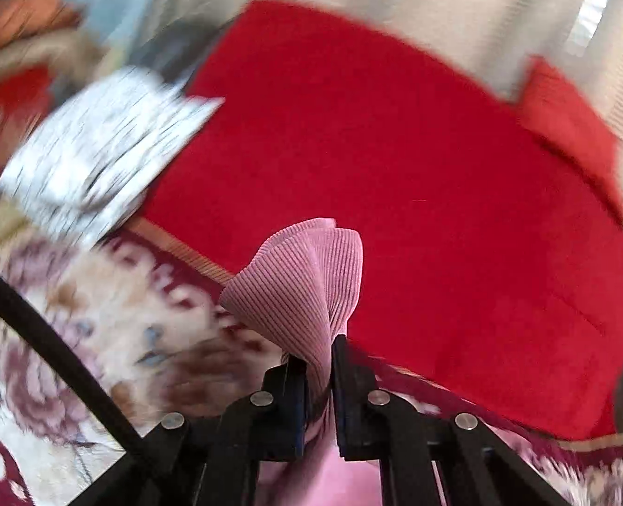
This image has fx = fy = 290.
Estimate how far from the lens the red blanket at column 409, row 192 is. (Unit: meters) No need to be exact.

about 0.41 meters

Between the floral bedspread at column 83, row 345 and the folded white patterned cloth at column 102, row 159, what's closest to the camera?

the floral bedspread

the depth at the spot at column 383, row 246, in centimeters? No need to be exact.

about 40 centimeters

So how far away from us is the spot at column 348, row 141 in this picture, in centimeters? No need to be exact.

about 41 centimeters

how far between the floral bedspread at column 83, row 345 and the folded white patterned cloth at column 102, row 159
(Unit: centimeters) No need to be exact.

about 24 centimeters

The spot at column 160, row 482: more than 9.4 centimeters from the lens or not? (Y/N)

N

